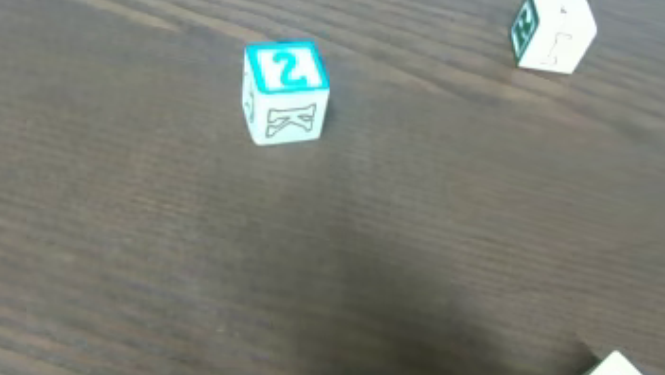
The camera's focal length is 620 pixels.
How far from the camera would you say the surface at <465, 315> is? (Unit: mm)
230 mm.
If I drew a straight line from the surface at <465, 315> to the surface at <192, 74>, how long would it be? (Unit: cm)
16.0 cm.
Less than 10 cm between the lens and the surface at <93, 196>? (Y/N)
N.
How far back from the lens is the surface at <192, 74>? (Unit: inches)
11.2 in.
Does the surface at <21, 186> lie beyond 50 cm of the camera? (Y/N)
N.
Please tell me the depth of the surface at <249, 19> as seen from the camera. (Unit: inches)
12.3 in.
